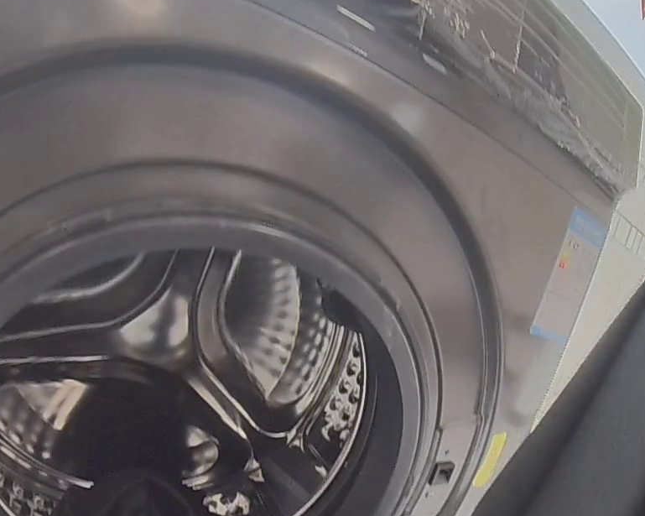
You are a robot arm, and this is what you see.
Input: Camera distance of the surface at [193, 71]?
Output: 19 centimetres
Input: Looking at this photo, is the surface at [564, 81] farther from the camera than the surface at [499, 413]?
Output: no
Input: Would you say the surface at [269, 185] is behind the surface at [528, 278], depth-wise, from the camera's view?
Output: no
